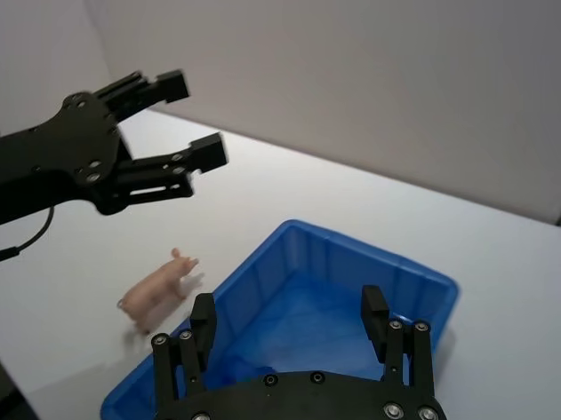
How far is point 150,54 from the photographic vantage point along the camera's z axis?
0.74m

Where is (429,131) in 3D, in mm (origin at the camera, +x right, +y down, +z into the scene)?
(203, -106, 476)

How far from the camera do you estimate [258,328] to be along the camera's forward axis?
35.4cm

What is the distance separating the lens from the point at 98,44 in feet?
2.71

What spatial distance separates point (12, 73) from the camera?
0.71 metres

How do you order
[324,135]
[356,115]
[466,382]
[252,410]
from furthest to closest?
1. [324,135]
2. [356,115]
3. [466,382]
4. [252,410]

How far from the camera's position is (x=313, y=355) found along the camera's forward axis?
1.077ft

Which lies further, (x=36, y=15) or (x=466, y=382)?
(x=36, y=15)

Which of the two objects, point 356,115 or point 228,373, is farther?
point 356,115

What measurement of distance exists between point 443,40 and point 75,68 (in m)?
0.79

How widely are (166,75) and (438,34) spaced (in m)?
0.33

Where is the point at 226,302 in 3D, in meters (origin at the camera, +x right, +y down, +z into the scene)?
(-0.049, 0.084, 0.316)

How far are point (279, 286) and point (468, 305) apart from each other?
0.20 meters

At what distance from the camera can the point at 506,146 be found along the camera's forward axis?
427 millimetres

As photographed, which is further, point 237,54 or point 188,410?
point 237,54

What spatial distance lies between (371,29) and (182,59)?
0.40 metres

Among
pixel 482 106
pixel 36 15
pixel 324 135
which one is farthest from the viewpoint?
pixel 36 15

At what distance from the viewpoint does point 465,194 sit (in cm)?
49.3

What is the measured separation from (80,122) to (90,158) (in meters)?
0.04

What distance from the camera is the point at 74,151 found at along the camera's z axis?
0.607ft

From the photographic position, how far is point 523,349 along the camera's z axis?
1.045 feet

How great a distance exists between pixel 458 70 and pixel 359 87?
0.13m

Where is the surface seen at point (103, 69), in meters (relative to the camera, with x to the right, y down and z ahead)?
(-0.437, -0.348, 0.856)
